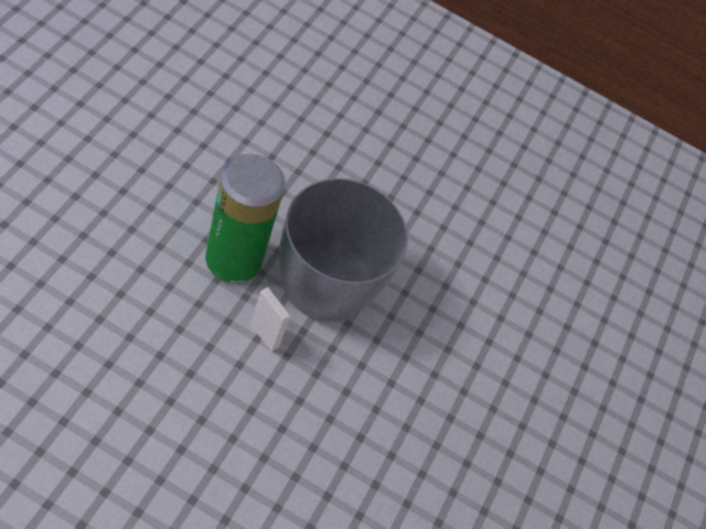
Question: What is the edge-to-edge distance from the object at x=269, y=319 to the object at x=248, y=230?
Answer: Around 3.8 centimetres

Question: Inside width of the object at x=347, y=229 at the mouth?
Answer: Around 10.5 centimetres

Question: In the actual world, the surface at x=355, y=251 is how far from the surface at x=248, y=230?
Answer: Around 14.9 centimetres

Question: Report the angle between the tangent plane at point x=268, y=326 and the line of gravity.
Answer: Around 0 degrees

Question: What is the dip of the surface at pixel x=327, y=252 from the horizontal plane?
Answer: Around 0 degrees

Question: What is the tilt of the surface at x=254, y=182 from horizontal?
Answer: Around 0 degrees

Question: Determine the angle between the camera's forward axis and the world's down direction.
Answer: Around 34 degrees

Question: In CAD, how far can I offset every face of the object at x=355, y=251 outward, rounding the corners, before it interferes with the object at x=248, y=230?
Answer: Around 0.8 centimetres

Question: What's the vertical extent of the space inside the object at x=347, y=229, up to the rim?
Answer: Around 8.5 centimetres

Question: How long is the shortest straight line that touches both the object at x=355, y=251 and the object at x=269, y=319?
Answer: Around 2.6 centimetres

